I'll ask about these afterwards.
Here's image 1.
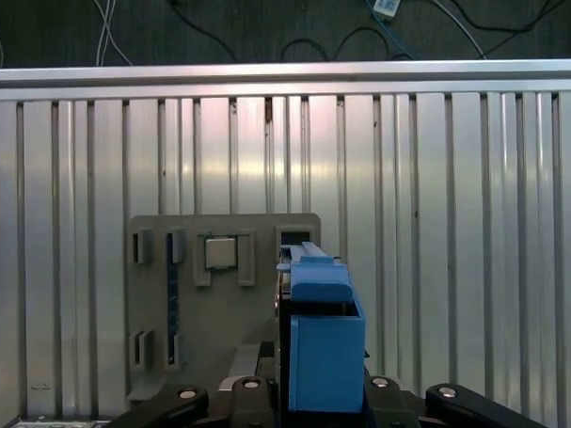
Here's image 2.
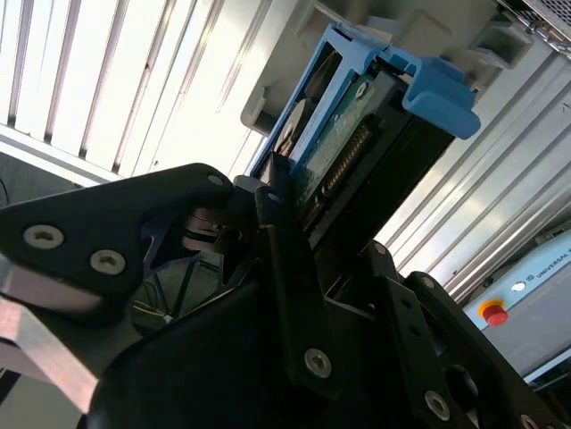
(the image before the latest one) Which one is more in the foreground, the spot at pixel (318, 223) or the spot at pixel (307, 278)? The spot at pixel (307, 278).
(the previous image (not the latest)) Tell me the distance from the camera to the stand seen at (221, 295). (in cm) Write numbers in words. Forty centimetres.
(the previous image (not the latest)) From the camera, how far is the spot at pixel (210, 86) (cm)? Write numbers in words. Forty-one centimetres.
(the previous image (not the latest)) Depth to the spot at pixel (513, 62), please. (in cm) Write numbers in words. Forty-one centimetres.
